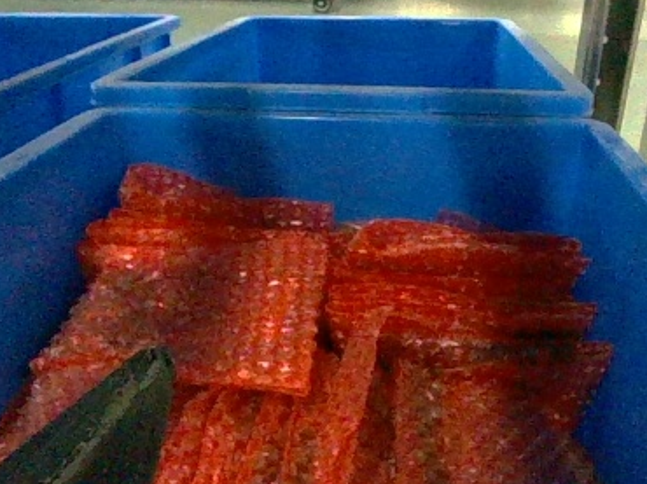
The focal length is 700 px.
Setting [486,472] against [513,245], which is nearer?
[486,472]

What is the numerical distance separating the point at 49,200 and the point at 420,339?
218mm

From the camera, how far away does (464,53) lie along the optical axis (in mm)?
877

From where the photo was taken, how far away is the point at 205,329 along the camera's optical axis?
0.358 meters

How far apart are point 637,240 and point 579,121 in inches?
5.78

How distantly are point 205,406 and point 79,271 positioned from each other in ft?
0.512

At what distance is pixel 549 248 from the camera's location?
1.265ft

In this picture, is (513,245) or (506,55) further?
(506,55)

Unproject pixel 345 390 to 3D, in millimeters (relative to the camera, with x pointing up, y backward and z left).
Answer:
(-66, -317, -10)

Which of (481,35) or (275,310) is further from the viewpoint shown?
(481,35)

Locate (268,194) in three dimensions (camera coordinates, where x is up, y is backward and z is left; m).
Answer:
(0.033, -0.493, 0.037)

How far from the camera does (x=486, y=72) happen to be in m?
0.884

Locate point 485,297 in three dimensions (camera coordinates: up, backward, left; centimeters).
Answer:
(-3.1, -38.2, -8.9)

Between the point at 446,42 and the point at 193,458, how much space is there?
709 mm

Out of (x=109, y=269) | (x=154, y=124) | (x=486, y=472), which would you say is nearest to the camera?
(x=486, y=472)

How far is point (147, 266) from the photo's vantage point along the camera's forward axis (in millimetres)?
416

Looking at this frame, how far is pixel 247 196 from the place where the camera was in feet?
1.622

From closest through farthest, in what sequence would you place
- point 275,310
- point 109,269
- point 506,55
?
point 275,310 → point 109,269 → point 506,55

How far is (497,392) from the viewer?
362 mm

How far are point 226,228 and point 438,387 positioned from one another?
0.164 m

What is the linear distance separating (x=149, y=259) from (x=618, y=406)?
26.9 cm

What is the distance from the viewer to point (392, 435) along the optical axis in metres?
0.318

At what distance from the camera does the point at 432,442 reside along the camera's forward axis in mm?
317
